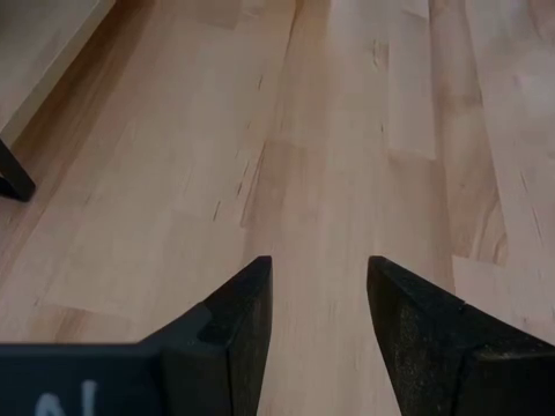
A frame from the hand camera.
Question: please estimate depth for point (90, 185)
In m, please. Tell me briefly.
Answer: From the lens, point (90, 185) is about 0.23 metres away.

Question: How much extra depth does point (154, 39) have over point (73, 225)? In m, please. Tell me briefly.
Answer: Seen from the camera, point (154, 39) lies further off than point (73, 225) by about 0.08 metres.

Question: what depth is point (52, 287) at
In m, please. Tell me briefly.
Answer: In this image, the depth of point (52, 287) is roughly 0.20 metres.

Question: How far away does point (197, 281) sit from the point where this was shot? In m, please. Tell me briefly.
Answer: In this image, the depth of point (197, 281) is roughly 0.21 metres.

Question: Let me know the depth of point (524, 136). In m, please. Tell me briefly.
Answer: The distance between the lens and point (524, 136) is 0.32 metres.

Question: How far is point (548, 24) from me, looking through this camera? In m, please. Tell me briefly.
Answer: Seen from the camera, point (548, 24) lies at a depth of 0.42 metres.

